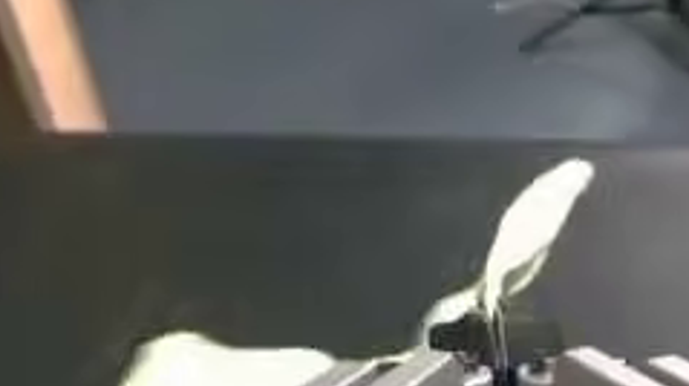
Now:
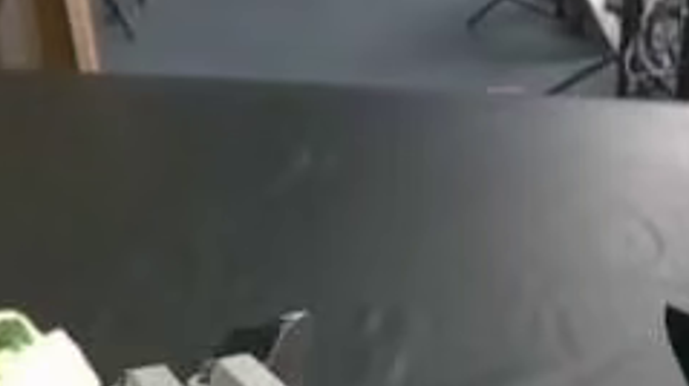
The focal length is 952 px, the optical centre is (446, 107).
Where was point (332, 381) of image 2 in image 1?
out of view
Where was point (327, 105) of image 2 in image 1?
[206, 185]
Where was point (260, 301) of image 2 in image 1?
out of view
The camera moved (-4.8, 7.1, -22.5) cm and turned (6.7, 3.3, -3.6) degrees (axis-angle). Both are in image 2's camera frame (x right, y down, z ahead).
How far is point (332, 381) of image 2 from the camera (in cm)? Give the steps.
In image 1: out of view, so can't triangulate
Estimated depth: about 35.3 cm
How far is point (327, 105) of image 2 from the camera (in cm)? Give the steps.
In image 1: (206, 185)
Lens distortion: small
Without the rotation = (206, 185) rotated by (-6.7, -3.3, 3.6) degrees = (134, 283)
Parallax in x = 134 - 327 = -193 px
Pixels from centre = 134 - 446 = -312 px
Depth = (focal length * move right - pixels from centre * move ahead) / parallax = (952 * (-4.8) - (-312) * (-22.5)) / (-193) = (-4569.6 - 7020) / (-193) = -11589.6 / (-193) = 60.0 cm
